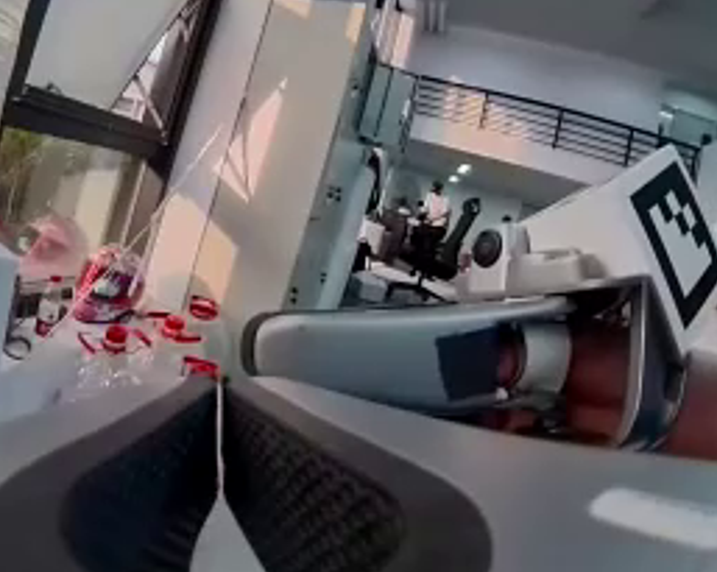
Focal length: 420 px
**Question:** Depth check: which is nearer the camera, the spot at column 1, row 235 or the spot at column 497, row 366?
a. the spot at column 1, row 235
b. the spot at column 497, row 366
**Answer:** b

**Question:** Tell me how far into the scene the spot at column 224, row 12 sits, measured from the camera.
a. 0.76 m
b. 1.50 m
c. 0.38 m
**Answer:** b

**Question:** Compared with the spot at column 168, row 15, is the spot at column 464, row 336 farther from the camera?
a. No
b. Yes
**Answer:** a

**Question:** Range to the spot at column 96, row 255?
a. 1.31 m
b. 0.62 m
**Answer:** a

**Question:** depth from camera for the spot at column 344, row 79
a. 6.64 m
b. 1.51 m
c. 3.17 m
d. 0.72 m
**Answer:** b

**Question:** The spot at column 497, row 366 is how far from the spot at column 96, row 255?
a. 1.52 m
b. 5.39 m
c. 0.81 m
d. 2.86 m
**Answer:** a

